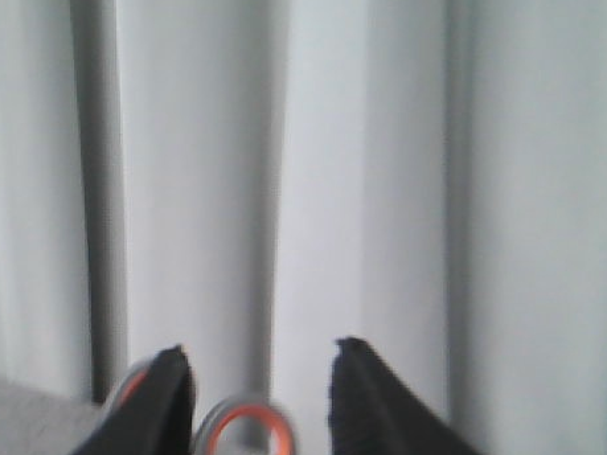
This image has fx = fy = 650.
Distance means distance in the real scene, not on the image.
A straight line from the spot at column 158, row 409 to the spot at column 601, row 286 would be 36.8cm long.
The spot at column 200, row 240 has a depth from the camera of 45.5cm.
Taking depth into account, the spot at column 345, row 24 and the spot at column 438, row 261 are 15.3cm apart.
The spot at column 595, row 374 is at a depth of 41.5cm.
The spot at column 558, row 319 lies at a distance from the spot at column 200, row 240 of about 23.9cm.
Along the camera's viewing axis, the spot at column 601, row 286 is 39.8cm out.
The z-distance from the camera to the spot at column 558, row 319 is 41.5cm.
